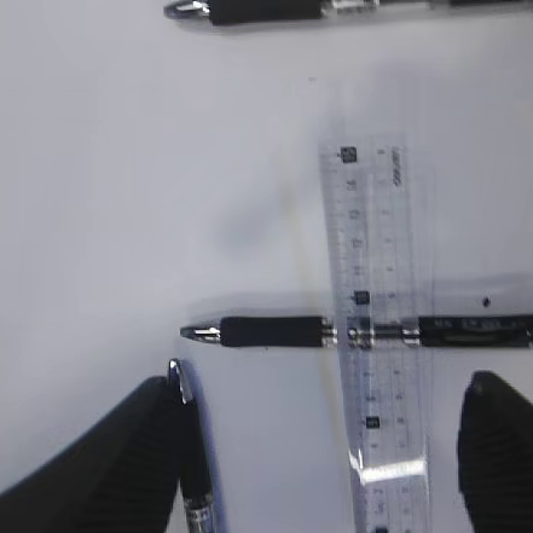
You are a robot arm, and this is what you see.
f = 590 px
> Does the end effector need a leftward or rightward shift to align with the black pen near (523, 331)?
The black pen near (523, 331)? right.
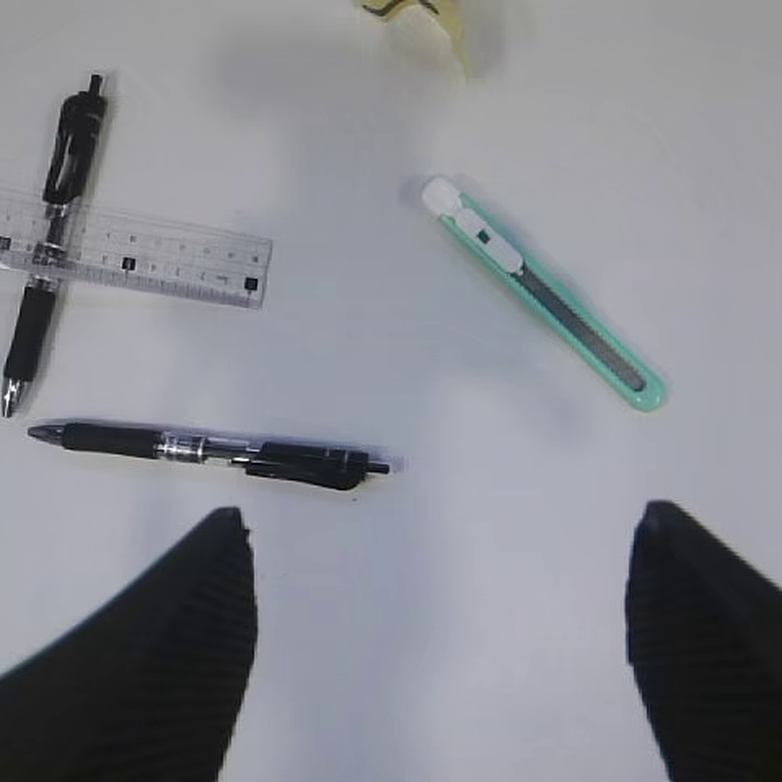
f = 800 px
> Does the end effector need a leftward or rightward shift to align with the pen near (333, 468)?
The pen near (333, 468)? left.
